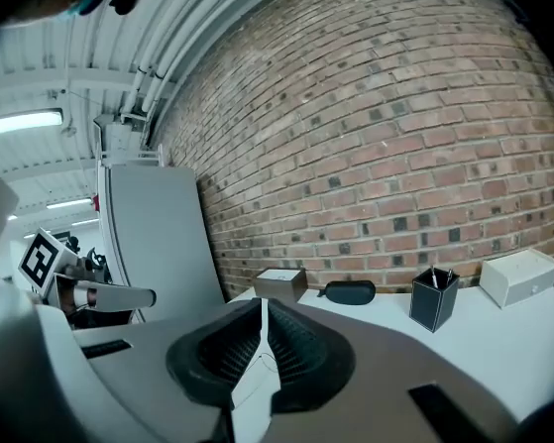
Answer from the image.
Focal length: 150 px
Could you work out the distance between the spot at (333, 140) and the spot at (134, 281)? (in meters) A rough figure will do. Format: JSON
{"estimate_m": 1.02}
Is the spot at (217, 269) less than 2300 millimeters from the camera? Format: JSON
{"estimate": true}
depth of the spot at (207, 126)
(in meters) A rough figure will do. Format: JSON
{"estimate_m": 0.82}
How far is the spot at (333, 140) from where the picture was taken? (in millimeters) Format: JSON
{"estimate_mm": 474}
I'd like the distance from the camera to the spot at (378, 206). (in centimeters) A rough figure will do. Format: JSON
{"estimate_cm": 44}
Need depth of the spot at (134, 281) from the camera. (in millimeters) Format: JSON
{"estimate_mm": 485}
